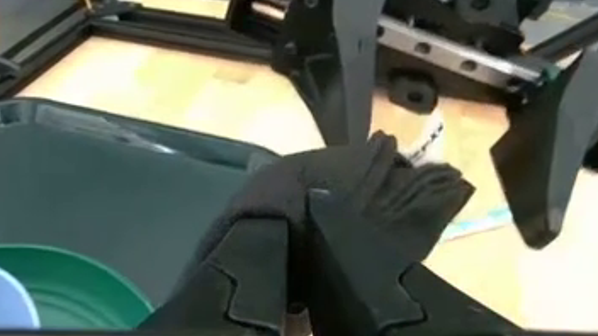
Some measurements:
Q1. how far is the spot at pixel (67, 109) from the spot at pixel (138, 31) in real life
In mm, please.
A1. 210 millimeters

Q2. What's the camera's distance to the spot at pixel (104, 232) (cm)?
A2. 44.0 centimeters

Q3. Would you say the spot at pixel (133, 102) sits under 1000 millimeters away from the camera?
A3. yep

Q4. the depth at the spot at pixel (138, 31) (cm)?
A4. 70.7 centimeters

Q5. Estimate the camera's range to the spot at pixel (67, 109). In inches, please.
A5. 21.3 inches

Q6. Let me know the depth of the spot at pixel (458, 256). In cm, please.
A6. 46.2 centimeters

